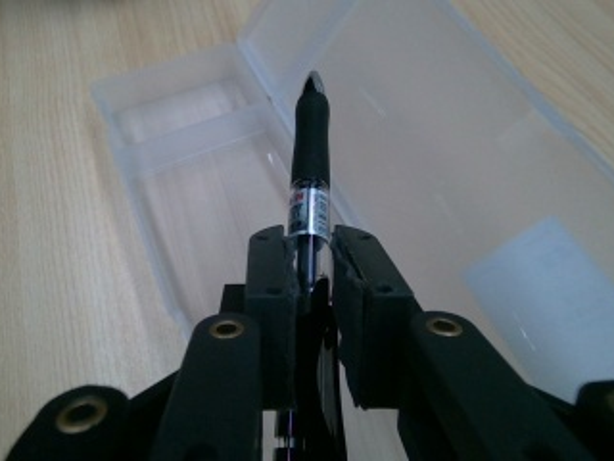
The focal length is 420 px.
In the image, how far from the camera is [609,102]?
226mm

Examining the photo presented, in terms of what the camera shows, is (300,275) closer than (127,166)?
Yes

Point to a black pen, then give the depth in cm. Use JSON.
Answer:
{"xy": [309, 160], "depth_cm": 10.8}

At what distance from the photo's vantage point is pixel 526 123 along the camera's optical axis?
21.6 cm

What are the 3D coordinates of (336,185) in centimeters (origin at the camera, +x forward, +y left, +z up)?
(18.9, -1.3, 2.0)

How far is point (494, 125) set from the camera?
0.699 ft

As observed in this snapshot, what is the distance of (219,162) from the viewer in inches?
7.47

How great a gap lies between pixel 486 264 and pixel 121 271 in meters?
0.149

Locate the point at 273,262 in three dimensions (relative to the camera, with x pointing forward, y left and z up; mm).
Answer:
(83, 7, -6)

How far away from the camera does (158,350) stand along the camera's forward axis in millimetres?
150

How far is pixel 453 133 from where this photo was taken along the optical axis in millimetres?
209

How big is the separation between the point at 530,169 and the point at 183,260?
16.3 cm

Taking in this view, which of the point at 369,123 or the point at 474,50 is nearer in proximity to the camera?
the point at 369,123

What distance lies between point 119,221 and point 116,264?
0.77 inches

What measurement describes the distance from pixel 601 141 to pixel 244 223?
0.179m

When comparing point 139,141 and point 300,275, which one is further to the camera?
point 139,141

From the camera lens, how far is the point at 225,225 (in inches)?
6.91

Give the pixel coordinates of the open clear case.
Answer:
[482, 193]

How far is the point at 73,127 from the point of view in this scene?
0.629 feet
